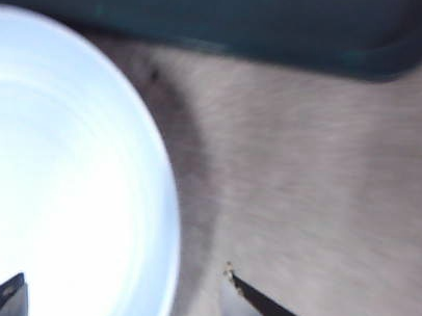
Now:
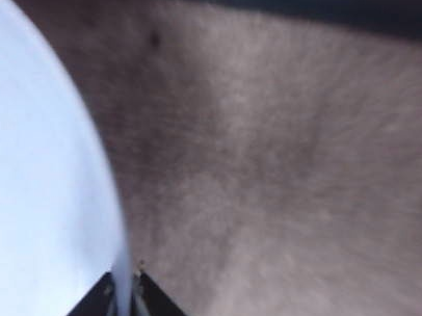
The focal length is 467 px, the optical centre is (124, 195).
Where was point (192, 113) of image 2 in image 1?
[183, 130]
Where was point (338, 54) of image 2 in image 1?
[287, 85]
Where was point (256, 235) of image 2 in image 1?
[232, 222]
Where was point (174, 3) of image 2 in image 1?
[168, 51]
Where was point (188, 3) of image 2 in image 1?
[179, 51]
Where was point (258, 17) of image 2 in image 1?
[229, 60]
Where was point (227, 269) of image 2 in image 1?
[210, 251]
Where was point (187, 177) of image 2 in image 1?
[179, 178]
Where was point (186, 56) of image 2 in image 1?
[178, 88]
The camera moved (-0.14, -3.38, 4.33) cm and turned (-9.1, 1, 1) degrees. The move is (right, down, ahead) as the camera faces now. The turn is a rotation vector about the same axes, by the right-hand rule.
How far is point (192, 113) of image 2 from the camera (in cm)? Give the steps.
In image 1: (183, 130)
Lens distortion: small
Corrected for the turn = (183, 130) rotated by (9.1, -1, -1) degrees = (175, 51)
Parallax in y = 51 − 113 = -62 px
Pixels from centre = 51 − 195 = -144 px
Depth = (focal length × move down − pixels from centre × move ahead) / parallax = (467 × (-3.38) − (-144) × 4.33) / (-62) = (-1578.46 − (-623.52)) / (-62) = -954.94 / (-62) = 15.4 cm
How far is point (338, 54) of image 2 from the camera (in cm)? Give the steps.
In image 1: (287, 85)
Lens distortion: small
Corrected for the turn = (287, 85) rotated by (9.1, -1, -1) degrees = (284, 1)
Parallax in x = 284 − 338 = -54 px
Pixels from centre = 284 − 124 = 160 px
Depth = (focal length × move right − pixels from centre × move ahead) / parallax = (467 × (-0.14) − 160 × 4.33) / (-54) = (-65.38 − 692.8) / (-54) = -758.18 / (-54) = 14.0 cm
